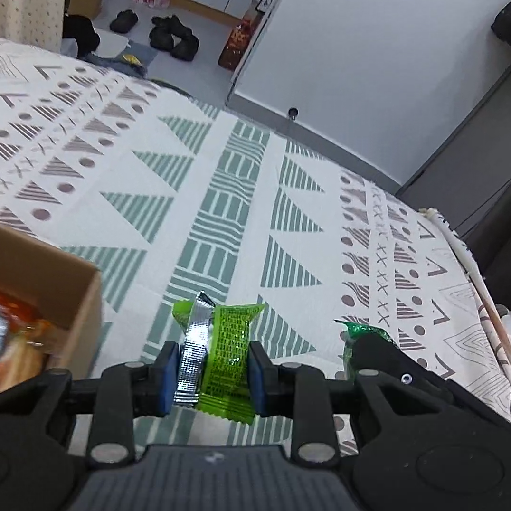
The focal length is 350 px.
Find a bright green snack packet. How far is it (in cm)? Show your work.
Location: (229, 356)
Opposite edges: (224, 418), (234, 305)
Apparent size = √((234 - 224)² + (418 - 305)²) = 113 px
True size ≈ 4.7 cm
Distance from the camera = focal length · true size / apparent size = 350 · 4.7 / 113 = 14.6 cm
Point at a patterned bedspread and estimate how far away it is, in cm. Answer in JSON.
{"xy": [131, 171], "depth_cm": 36.6}
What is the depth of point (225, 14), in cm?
197.6
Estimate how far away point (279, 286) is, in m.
0.34
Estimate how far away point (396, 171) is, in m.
1.43
